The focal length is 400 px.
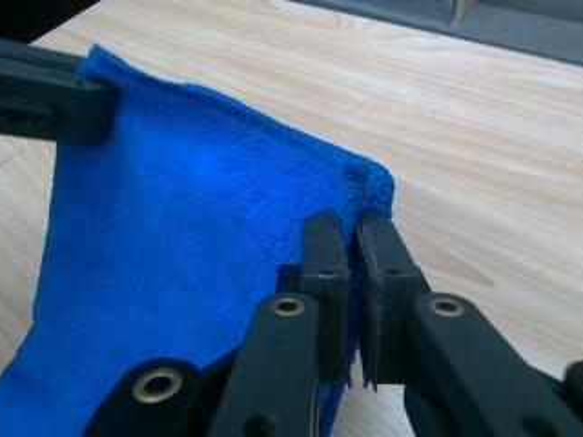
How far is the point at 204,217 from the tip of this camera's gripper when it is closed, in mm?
42

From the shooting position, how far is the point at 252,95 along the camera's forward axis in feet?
1.008

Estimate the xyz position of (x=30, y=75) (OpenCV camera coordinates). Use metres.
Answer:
(-0.080, -0.044, 0.125)

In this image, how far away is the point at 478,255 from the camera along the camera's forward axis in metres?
0.198

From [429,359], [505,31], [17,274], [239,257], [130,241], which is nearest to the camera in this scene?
[429,359]

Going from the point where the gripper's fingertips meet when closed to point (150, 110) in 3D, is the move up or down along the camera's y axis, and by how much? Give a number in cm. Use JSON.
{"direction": "up", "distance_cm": 4.2}

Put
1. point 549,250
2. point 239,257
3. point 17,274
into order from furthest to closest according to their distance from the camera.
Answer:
1. point 17,274
2. point 549,250
3. point 239,257

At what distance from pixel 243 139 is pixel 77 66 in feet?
0.193

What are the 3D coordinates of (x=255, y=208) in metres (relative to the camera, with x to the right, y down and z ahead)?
(-0.010, -0.003, 0.112)

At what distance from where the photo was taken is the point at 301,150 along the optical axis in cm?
11.1

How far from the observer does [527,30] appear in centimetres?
122.3

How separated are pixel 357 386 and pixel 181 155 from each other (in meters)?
0.123

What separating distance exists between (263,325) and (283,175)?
0.187ft

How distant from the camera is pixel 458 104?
0.865 feet

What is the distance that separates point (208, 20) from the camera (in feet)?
1.276

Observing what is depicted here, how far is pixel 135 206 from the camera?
13.7cm

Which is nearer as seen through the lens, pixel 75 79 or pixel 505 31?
pixel 75 79

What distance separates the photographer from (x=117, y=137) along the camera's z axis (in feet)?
0.449

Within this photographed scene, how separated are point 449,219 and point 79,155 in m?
0.178

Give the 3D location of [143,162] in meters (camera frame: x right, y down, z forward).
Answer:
(-0.050, -0.019, 0.135)

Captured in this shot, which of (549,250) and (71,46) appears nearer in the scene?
(549,250)

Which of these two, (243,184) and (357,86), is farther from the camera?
(357,86)

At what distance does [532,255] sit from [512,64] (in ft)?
0.527

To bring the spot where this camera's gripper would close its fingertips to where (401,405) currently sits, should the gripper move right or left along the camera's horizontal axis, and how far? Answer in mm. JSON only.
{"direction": "right", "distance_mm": 33}

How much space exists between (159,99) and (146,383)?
98 millimetres

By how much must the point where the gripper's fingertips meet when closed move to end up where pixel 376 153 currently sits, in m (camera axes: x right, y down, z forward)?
(0.040, -0.048, 0.139)

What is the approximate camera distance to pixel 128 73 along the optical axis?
12.7 centimetres
